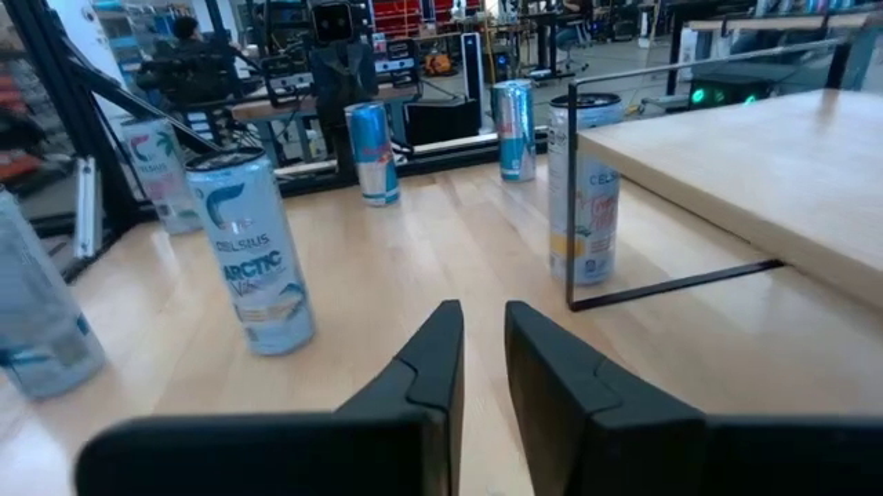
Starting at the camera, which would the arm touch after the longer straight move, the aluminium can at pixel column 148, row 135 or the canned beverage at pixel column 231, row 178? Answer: the aluminium can
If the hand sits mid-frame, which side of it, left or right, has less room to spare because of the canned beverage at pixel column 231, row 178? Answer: left
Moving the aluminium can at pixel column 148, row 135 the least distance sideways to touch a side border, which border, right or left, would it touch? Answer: left
